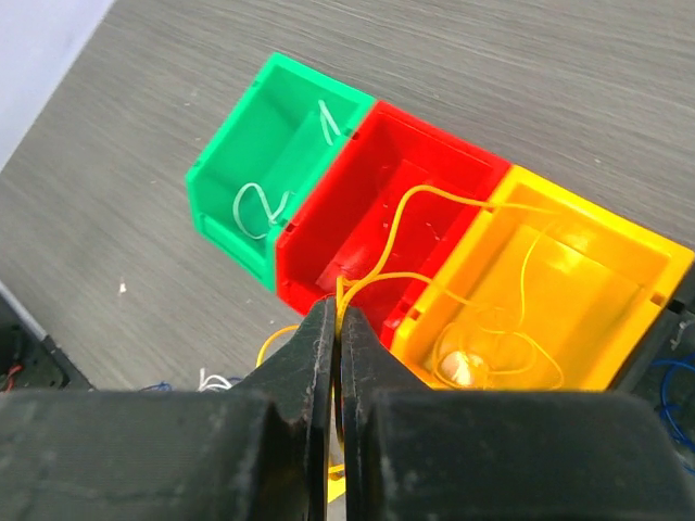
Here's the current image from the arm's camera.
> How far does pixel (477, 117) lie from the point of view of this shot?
roughly 16.7 in
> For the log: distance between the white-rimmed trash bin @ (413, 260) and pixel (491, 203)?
This photo doesn't show any white-rimmed trash bin.
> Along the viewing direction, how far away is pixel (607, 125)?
roughly 15.0 in
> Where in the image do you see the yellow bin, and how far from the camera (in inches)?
(644, 255), 11.5 in
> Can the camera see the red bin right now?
yes
